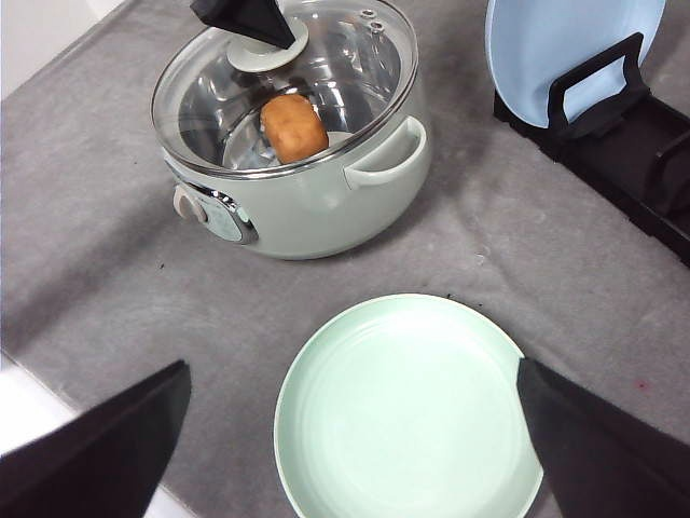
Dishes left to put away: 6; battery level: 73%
If I drew a straight line from the potato at (x=294, y=127) to the green plate at (x=405, y=416), how long would it be?
Roughly 267 mm.
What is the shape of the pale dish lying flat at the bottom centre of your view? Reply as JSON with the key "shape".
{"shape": "round"}
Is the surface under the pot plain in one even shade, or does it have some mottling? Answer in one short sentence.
The grey surface has a mottled look with a few small specks and marks.
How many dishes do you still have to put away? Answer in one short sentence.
I have 6 dishes left to put away.
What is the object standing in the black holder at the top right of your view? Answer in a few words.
A light blue plate.
which one closer to camera, the surface at (x=150, y=192) or the green plate at (x=405, y=416)?
Should be the green plate at (x=405, y=416).
I want to know how far the steamer at (x=313, y=206) is from the camera.
Approximately 390 mm.
